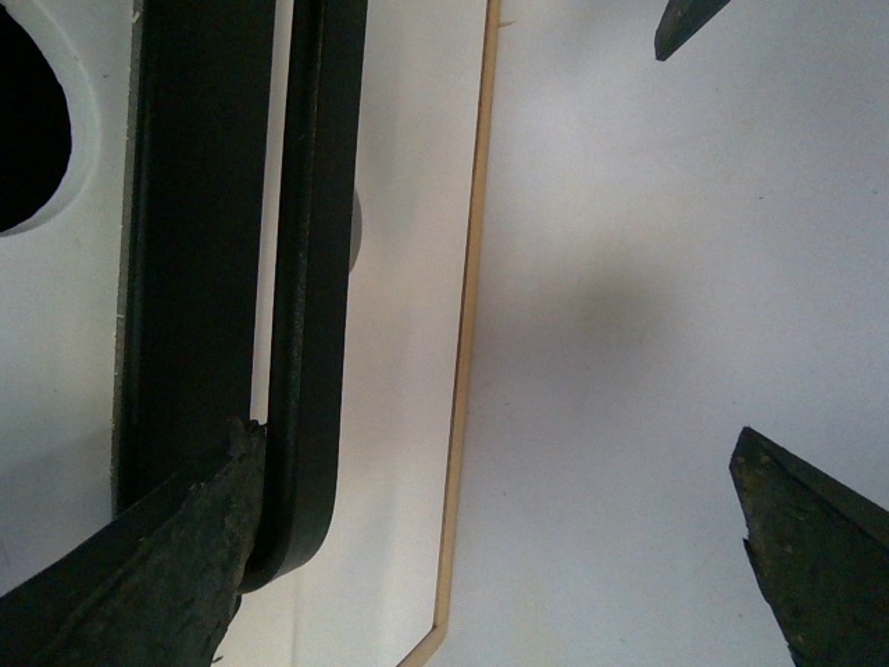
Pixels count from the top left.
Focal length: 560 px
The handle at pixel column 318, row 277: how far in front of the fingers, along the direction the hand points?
About 0.005m, forward only.

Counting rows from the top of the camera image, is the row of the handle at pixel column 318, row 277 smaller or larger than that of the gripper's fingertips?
The row number is smaller for the handle at pixel column 318, row 277.

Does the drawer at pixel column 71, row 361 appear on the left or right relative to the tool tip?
Left, I think.

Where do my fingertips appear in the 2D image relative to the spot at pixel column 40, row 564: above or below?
In the 2D image, the fingertips are above the spot at pixel column 40, row 564.

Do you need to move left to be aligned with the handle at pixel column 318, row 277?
Yes

